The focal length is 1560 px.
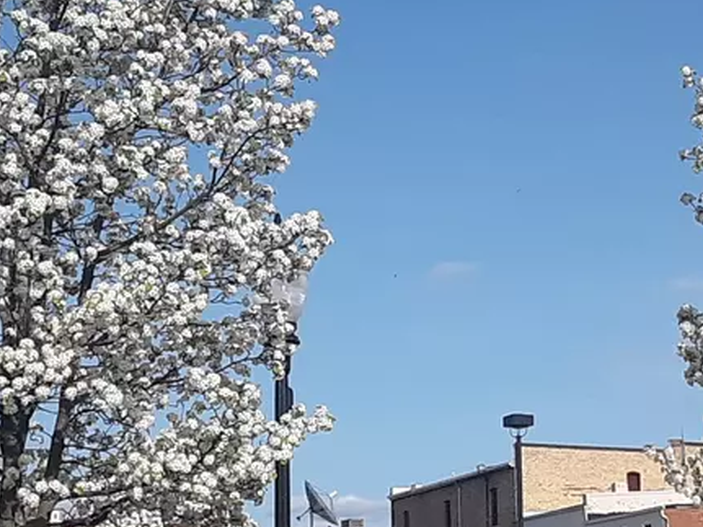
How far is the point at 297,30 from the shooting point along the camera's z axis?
33.8ft

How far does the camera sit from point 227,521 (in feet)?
32.9

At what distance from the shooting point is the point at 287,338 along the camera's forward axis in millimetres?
10189

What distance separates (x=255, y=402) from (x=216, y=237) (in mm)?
1017

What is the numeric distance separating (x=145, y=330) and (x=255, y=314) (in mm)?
882

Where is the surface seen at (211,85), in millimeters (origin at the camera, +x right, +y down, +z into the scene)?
(-888, -1130, 10182)

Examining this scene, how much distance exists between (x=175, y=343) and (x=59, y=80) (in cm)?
167

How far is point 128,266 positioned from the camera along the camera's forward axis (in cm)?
896

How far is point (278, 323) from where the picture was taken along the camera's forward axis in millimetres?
9948

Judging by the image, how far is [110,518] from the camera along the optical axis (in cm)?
973

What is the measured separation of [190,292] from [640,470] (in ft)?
229

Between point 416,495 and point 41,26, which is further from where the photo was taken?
point 416,495

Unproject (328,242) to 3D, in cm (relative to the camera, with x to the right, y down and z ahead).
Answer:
(-14, -13, 994)

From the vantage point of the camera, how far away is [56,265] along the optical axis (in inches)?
362

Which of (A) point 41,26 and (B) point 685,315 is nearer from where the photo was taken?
(A) point 41,26

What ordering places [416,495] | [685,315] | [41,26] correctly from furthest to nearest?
[416,495], [685,315], [41,26]

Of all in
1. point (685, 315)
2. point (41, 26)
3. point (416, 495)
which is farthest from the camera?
point (416, 495)

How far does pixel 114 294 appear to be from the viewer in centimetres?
866

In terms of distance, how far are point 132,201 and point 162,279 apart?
0.76 metres

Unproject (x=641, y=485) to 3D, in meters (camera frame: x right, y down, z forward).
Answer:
(14.26, 10.90, 75.71)

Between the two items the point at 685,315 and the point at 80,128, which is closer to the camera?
the point at 80,128

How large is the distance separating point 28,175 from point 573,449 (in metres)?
66.0

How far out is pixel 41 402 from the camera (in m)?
9.14
